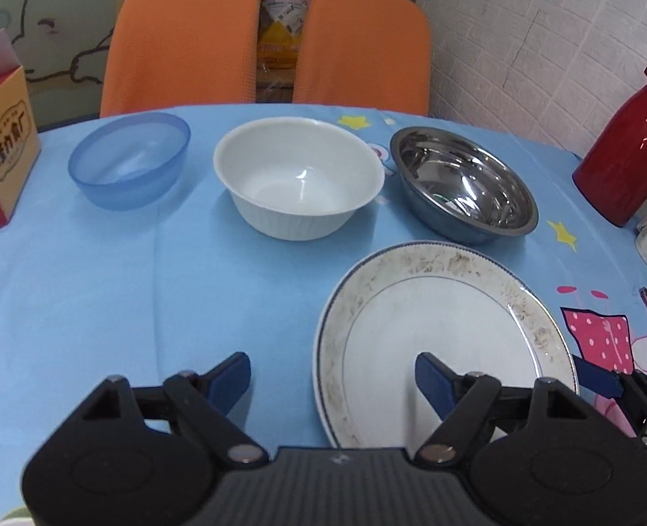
1. What's the distance to the point at <261, 223> from the camera position?
1) 39.9 centimeters 2) 20.2 centimeters
2
2. How far is the steel bowl at <465, 183> from me, looking through this camera?
1) 62.8 centimeters 2) 28.6 centimeters 3) 138.1 centimeters
2
3. Seen from the camera, which is farther off, the blue bowl at <130, 161> or the point at <443, 263>?
1) the blue bowl at <130, 161> 2) the point at <443, 263>
1
4. Give me the direct distance from the white bowl at <297, 178> to the blue bowl at <130, 161>.
1) 22.9 centimeters 2) 15.6 centimeters
2
5. What depth would a depth sensor at the camera report for the white bowl at <297, 178>?
1) 12.6 centimeters 2) 6.1 centimeters 3) 54.4 centimeters 4) 26.2 centimeters
4
